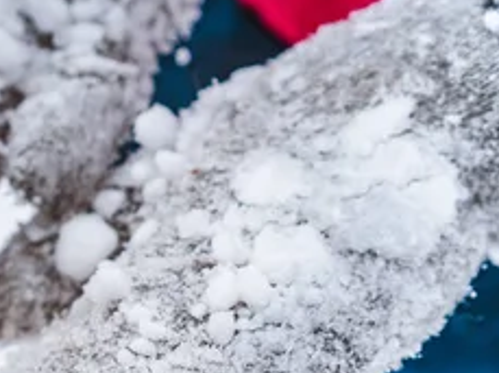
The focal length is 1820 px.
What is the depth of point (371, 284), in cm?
49.3
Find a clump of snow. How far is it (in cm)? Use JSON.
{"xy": [290, 254], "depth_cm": 49.1}
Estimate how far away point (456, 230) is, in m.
0.498
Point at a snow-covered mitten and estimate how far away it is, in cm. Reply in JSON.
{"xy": [260, 295], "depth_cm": 48.9}
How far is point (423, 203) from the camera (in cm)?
49.1
